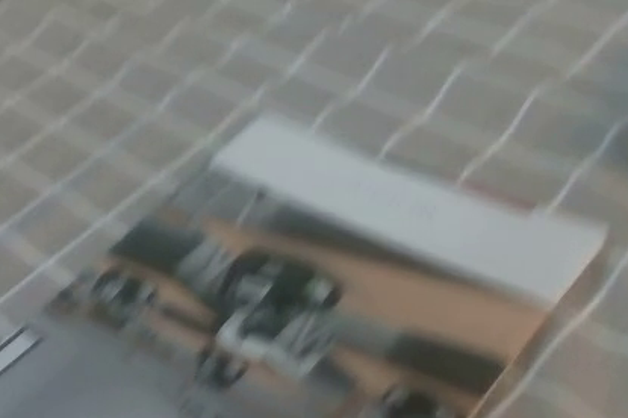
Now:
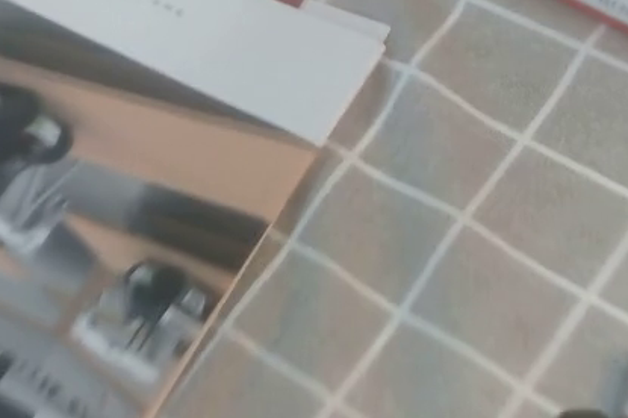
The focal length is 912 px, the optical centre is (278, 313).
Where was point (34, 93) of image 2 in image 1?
[310, 262]
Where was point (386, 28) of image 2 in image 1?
[606, 224]
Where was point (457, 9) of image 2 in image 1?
out of view
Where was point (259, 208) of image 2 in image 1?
[500, 352]
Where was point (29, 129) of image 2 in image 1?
[306, 286]
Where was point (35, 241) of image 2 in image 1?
[306, 366]
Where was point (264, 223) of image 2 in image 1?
[503, 361]
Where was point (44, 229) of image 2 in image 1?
[315, 357]
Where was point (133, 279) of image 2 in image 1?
[389, 400]
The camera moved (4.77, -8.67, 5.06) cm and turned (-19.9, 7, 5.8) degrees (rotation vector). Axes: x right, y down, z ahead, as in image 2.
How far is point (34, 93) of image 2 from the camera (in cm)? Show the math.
In image 1: (310, 262)
Lens distortion: small
With the camera's turn undone = (310, 262) rotated by (19.9, -7, -5.8) degrees = (172, -74)
Disparity in y = -74 - 93 = -167 px
Pixels from centre = -74 - 313 = -387 px
Depth = (focal length * move down - pixels from centre * move ahead) / disparity = (912 * (-8.67) - (-387) * 5.06) / (-167) = (-7907.04 - (-1958.22)) / (-167) = -5948.82 / (-167) = 35.6 cm
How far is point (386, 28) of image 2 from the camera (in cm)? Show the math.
In image 1: (606, 224)
Lens distortion: small
With the camera's turn undone = (606, 224) rotated by (19.9, -7, -5.8) degrees = (484, -142)
Disparity in y = -142 - 28 = -170 px
Pixels from centre = -142 - 313 = -455 px
Depth = (focal length * move down - pixels from centre * move ahead) / disparity = (912 * (-8.67) - (-455) * 5.06) / (-170) = (-7907.04 - (-2302.3)) / (-170) = -5604.74 / (-170) = 33.0 cm
